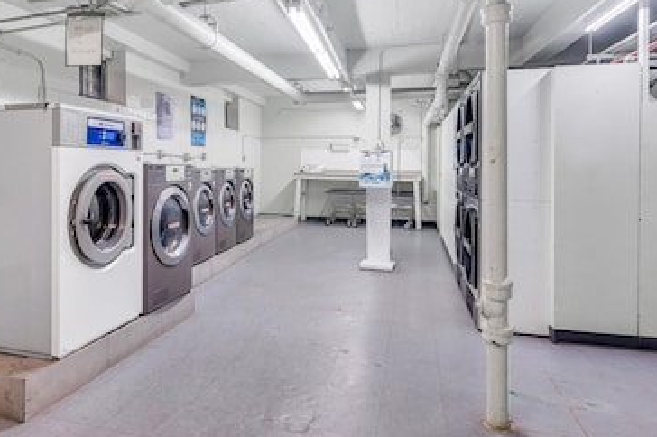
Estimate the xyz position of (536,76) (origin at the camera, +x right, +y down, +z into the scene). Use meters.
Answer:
(1.50, -1.08, 3.33)

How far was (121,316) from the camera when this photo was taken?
2663 millimetres

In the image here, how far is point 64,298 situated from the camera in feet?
7.08

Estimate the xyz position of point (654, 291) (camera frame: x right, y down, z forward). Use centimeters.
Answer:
(215, 44, 339)

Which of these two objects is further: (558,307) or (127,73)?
(127,73)

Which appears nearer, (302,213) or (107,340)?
(107,340)

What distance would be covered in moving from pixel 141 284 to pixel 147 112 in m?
2.85

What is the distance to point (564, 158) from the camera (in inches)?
129

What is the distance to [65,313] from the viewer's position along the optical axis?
2.18m

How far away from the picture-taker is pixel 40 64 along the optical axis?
3215 millimetres

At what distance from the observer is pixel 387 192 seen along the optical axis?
5142mm

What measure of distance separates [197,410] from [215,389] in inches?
8.6

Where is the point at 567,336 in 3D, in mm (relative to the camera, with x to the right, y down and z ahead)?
(1619, 781, 3455)

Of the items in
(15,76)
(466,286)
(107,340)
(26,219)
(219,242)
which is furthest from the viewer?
(219,242)

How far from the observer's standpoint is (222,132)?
7.28 m

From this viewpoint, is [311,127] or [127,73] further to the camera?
[311,127]

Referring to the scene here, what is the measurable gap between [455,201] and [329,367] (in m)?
3.10

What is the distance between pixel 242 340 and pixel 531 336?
6.94 ft

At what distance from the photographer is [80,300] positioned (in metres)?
2.28

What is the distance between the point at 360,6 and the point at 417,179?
4884mm

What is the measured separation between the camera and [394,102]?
8.66m

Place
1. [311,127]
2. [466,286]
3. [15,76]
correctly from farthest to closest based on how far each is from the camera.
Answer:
[311,127] > [466,286] > [15,76]

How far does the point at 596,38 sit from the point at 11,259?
6111 millimetres
